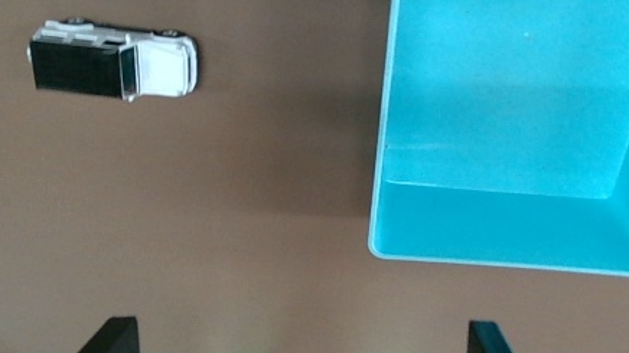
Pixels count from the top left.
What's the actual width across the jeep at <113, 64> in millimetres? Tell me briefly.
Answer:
My estimate is 60 mm.
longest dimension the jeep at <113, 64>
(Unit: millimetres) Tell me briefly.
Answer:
130 mm, roughly.
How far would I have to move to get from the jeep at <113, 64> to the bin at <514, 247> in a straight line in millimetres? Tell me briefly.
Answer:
Best guess: 353 mm.
